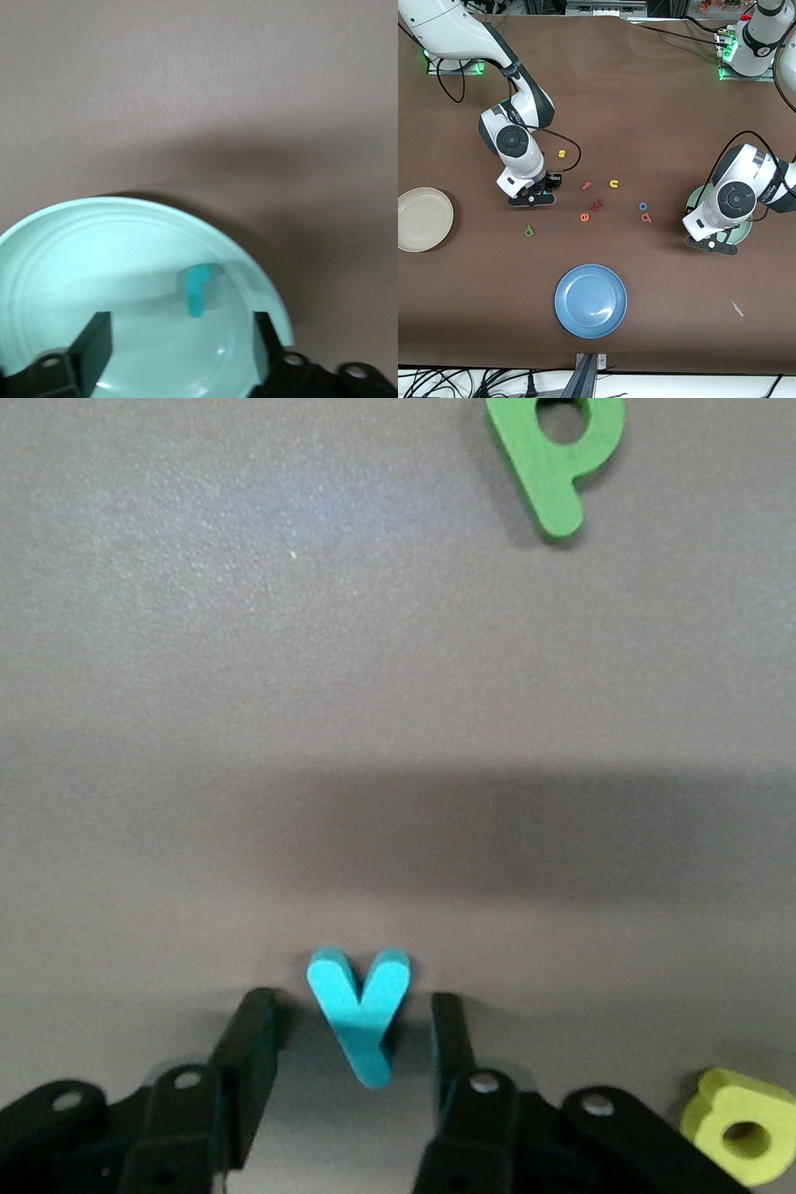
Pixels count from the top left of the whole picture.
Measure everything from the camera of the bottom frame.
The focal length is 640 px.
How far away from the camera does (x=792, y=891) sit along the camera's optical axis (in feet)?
0.49

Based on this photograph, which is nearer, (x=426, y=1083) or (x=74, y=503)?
(x=74, y=503)

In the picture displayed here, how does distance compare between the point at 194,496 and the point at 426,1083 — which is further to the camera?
the point at 426,1083

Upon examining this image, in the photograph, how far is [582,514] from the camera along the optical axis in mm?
136

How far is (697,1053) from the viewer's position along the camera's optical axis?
0.511ft

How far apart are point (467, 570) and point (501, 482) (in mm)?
19

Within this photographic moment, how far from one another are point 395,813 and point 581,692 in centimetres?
5.0

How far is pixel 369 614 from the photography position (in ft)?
0.46

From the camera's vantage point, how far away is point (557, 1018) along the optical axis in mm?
156

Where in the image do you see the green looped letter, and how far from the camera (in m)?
(556, 450), 0.126 m

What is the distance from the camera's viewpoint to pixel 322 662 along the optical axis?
14.3 centimetres

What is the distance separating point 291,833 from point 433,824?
0.03m

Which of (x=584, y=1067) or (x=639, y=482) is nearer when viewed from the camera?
(x=639, y=482)

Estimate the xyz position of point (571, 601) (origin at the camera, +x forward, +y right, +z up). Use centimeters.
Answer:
(13.9, 3.8, 4.2)

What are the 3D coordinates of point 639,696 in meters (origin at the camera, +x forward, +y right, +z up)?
(0.142, 0.053, 0.022)

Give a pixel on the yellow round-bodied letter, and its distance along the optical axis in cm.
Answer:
(748, 1125), 16.0 cm

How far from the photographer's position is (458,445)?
0.14m

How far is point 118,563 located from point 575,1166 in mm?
148

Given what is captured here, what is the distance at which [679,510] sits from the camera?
13.5 centimetres
